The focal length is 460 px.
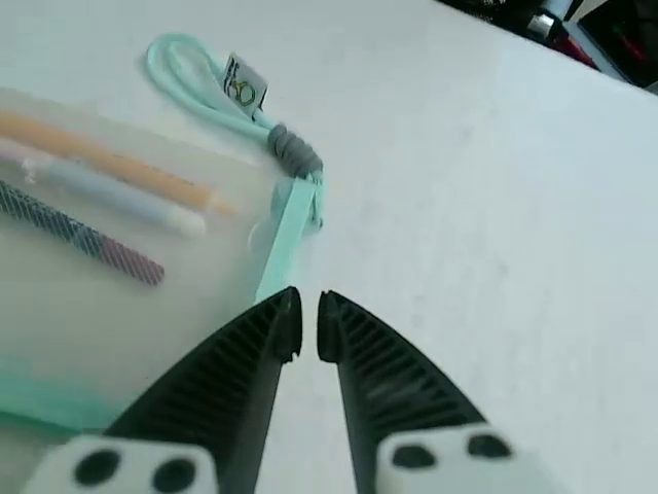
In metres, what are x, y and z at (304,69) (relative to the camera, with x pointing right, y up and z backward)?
(-0.024, 0.119, -0.310)

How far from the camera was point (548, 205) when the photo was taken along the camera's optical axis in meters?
0.29

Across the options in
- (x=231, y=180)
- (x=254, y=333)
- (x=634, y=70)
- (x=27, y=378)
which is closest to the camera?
(x=254, y=333)

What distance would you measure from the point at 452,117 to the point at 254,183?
15.4 centimetres

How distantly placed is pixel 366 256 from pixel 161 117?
136 mm

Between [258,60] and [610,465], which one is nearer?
[610,465]

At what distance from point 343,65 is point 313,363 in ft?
0.71

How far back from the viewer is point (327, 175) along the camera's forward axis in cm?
26.2

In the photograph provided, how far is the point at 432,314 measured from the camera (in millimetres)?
228

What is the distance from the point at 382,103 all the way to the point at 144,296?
19.7 cm

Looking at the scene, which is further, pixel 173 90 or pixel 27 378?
pixel 173 90

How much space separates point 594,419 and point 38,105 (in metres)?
0.32

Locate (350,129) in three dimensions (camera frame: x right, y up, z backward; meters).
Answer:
(0.006, 0.073, -0.288)

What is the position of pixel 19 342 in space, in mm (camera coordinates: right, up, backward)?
(-125, -37, -180)

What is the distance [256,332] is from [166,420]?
1.37 inches

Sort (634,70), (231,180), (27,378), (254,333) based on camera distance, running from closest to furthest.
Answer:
(254,333)
(27,378)
(231,180)
(634,70)

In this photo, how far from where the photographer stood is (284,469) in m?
0.18

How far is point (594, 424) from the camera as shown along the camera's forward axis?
0.22 m

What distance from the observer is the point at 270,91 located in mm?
290

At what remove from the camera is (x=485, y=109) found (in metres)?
0.34

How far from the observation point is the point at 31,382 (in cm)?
17.4

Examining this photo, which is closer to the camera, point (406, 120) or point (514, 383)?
point (514, 383)

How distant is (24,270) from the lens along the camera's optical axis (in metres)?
0.20
